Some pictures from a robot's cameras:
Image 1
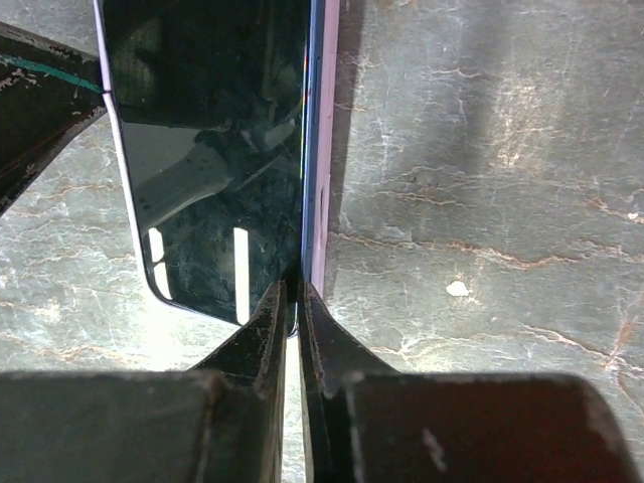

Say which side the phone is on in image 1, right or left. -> left
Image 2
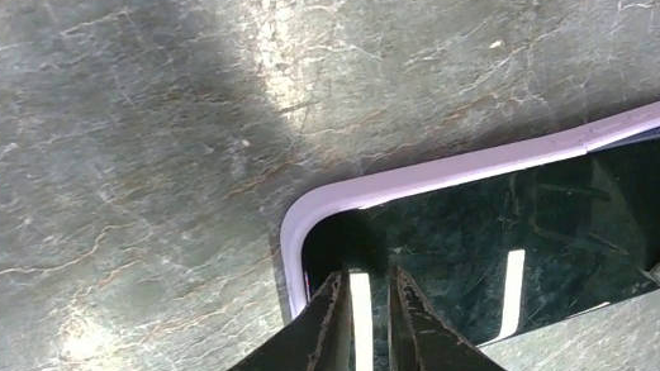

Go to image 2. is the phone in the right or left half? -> right
